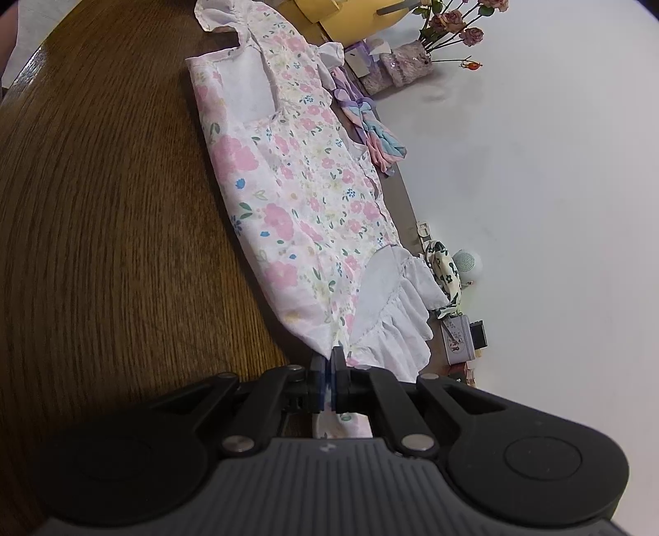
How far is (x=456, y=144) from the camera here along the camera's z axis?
76.6cm

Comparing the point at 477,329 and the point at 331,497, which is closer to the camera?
the point at 331,497

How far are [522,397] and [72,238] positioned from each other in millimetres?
815

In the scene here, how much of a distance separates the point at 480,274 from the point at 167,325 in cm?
73.4

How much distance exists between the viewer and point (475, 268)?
0.64 m

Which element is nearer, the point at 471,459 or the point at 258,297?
the point at 471,459

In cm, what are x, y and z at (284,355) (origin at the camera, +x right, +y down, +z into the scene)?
(-2.4, 4.1, 16.1)

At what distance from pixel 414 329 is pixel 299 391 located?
0.29 metres

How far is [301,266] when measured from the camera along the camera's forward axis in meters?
0.14

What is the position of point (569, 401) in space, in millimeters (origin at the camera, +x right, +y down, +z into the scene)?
(580, 295, 530)

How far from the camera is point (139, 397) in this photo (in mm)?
87

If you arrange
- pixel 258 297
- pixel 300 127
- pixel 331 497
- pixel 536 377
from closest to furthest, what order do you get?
pixel 331 497, pixel 258 297, pixel 300 127, pixel 536 377

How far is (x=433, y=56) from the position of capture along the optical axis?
0.82 meters

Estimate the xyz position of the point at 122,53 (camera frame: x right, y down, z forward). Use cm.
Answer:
(-11.3, -12.4, 10.4)

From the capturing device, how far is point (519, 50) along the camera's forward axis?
0.68 metres

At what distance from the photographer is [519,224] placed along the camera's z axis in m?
0.66

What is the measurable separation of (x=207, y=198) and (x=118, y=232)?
4.9 centimetres

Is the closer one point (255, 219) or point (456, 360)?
point (255, 219)

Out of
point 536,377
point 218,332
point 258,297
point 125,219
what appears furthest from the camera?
point 536,377

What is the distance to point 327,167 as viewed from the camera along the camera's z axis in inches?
9.75

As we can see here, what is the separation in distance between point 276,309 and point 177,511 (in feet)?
0.35

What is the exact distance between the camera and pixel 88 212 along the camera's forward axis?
3.38 inches

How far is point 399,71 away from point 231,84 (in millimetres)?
867
